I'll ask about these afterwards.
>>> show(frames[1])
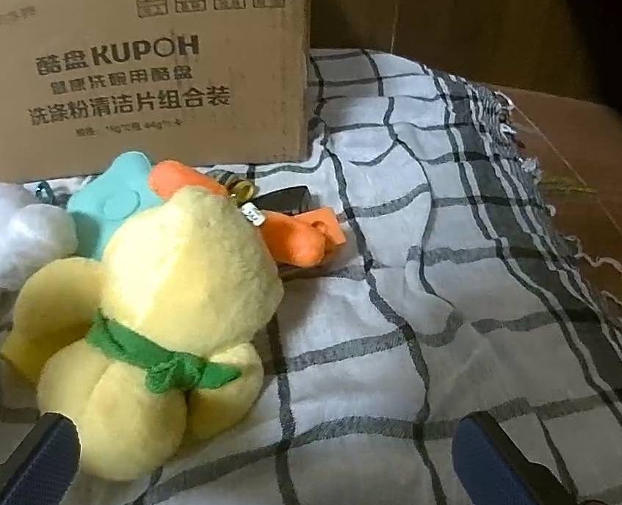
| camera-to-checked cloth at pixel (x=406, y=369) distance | 189 millimetres |
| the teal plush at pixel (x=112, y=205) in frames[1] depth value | 213 millimetres |
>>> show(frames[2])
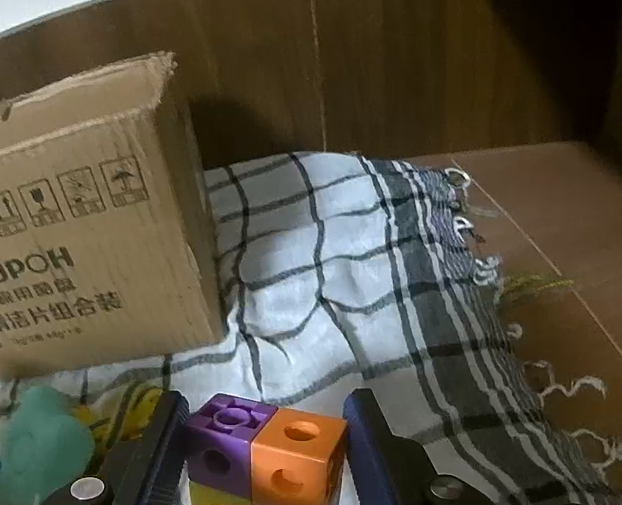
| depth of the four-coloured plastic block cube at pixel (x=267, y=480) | 96 millimetres |
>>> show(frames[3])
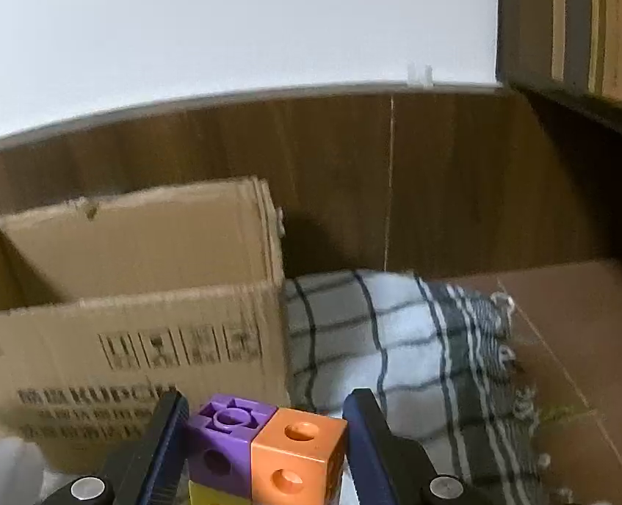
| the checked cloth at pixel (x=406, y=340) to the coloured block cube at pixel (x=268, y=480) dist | 295 millimetres |
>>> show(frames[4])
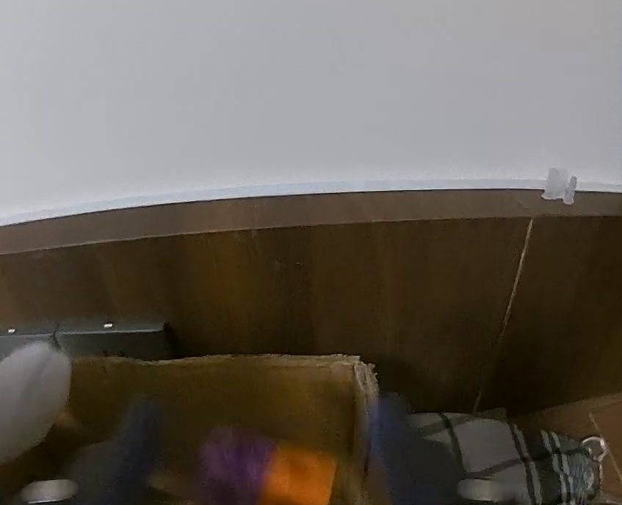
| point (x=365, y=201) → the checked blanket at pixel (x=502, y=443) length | 226 millimetres |
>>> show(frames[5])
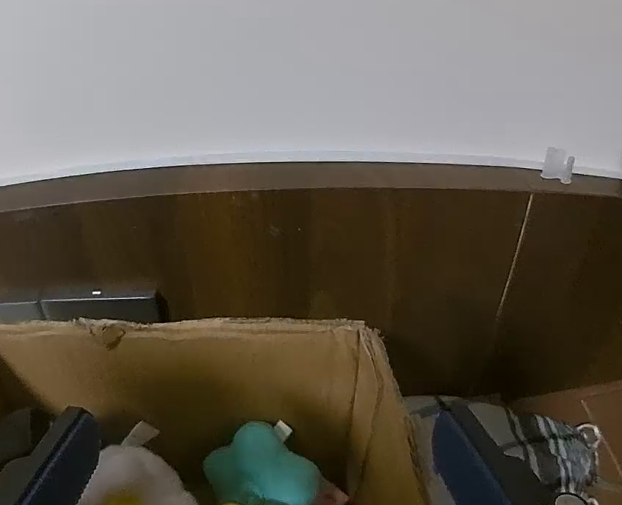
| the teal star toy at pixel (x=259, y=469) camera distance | 223 millimetres |
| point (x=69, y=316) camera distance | 267 millimetres |
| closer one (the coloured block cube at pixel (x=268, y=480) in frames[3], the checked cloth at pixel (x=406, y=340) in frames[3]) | The coloured block cube |
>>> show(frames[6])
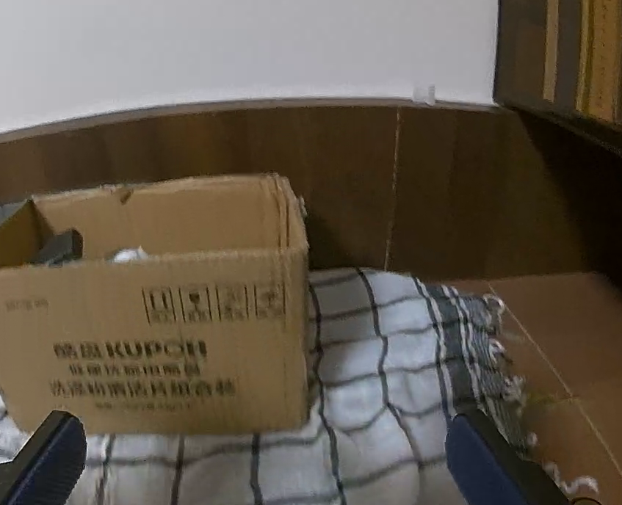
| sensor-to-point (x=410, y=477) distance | 264 millimetres |
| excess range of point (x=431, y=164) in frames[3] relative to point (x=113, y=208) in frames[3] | 96 millimetres |
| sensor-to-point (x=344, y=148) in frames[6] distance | 436 millimetres |
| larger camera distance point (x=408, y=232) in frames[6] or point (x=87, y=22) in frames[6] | Point (x=408, y=232) in frames[6] |
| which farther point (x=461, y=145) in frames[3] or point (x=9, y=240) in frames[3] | Point (x=461, y=145) in frames[3] |
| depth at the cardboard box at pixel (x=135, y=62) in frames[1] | 236 millimetres |
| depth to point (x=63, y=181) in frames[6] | 397 millimetres |
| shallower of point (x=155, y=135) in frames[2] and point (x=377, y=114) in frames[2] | Point (x=155, y=135) in frames[2] |
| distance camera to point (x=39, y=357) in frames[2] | 238 millimetres |
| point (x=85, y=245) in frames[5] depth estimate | 251 millimetres |
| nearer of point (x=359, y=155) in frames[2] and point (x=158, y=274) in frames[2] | Point (x=158, y=274) in frames[2] |
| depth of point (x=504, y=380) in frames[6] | 374 millimetres |
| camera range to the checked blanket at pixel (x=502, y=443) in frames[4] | 325 millimetres |
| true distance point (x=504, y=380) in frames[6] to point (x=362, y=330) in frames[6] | 142 millimetres |
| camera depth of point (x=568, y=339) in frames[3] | 402 millimetres |
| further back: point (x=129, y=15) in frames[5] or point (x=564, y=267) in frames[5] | Point (x=564, y=267) in frames[5] |
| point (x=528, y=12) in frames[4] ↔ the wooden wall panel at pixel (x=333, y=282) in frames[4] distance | 225 millimetres |
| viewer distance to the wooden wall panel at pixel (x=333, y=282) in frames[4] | 281 millimetres |
